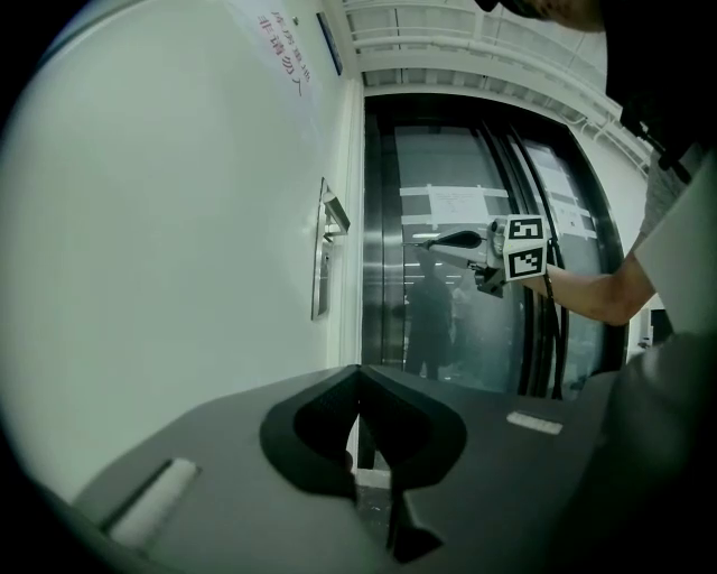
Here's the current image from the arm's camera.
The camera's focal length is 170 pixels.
**Question:** how far apart point [368, 335] and point [286, 206]
Measure in cm.
**Answer:** 58.8 cm

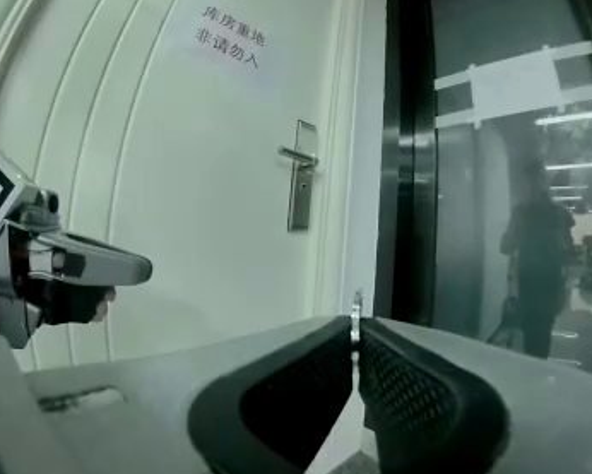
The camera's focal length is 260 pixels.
**Question:** how far apart point [440, 33] and point [467, 153]
Measure in cm.
**Answer:** 59.6 cm

